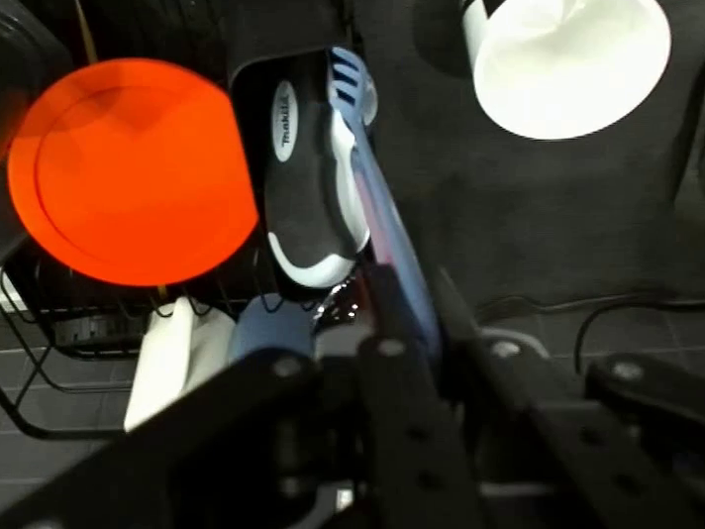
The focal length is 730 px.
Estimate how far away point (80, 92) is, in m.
0.429
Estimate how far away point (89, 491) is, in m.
0.090
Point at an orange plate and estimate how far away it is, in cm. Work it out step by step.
Pixel: (129, 175)
Endpoints: (101, 62), (153, 284)
Size in the image = sqrt((153 - 101)**2 + (284 - 62)**2) = 228 px
True size ~ 14.9 cm
Depth = focal length * true size / size in the image = 730 * 14.9 / 228 = 47.7 cm
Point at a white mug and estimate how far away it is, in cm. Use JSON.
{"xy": [564, 22], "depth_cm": 39.7}
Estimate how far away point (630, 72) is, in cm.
35.5
